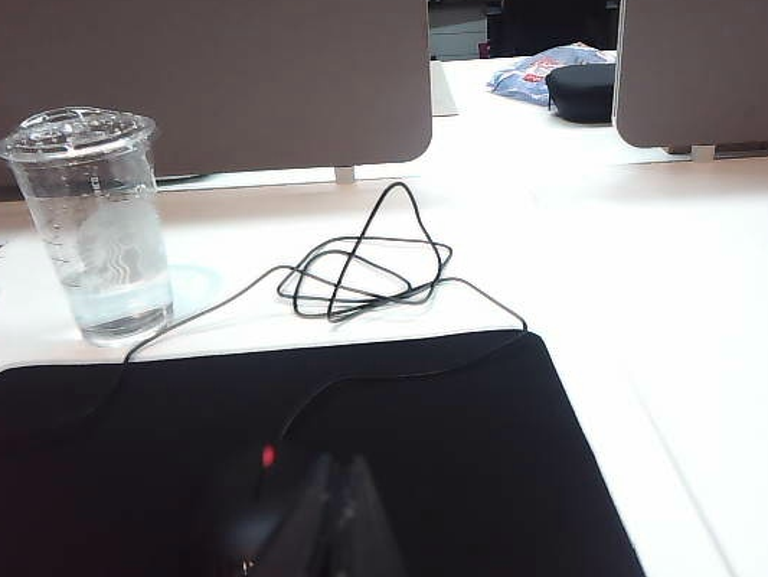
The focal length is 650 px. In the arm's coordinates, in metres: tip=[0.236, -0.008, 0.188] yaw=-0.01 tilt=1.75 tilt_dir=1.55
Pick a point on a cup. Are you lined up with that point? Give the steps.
Cup: at (78, 160)
Going straight down, the gripper lands: below the image
Offset right in the image ~ -0.196 m
Offset up in the image ~ 0.308 m
Image right, in the arm's axes = (cos(yaw), sin(yaw)) = (cos(-0.01), sin(-0.01)) = (1.000, -0.010)
Image up, in the arm's axes = (-sin(yaw), cos(yaw)) = (0.010, 1.000)
Move = offset right * image right + offset up * image up = -0.196 * (1.000, -0.010) + 0.308 * (0.010, 1.000) = (-0.193, 0.310) m
Target = tip + move = (0.236, -0.008) + (-0.193, 0.310) = (0.043, 0.302) m
Distance to move = sqrt((-0.193)**2 + 0.310**2) = 0.365 m
Lined up (within 0.02 m)? 0.365 >= 0.02, so no
